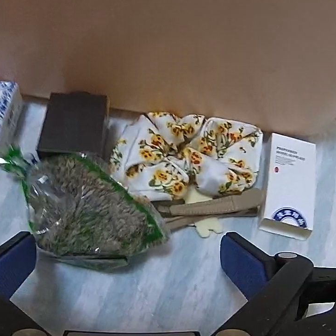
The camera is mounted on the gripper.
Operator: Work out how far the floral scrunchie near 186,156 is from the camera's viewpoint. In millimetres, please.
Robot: Around 180 mm
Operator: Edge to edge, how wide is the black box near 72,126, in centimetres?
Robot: Around 3.4 cm
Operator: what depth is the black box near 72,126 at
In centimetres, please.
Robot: Around 17.4 cm
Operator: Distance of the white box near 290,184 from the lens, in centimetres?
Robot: Around 17.9 cm
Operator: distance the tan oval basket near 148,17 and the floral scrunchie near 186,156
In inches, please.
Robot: Around 2.9 in
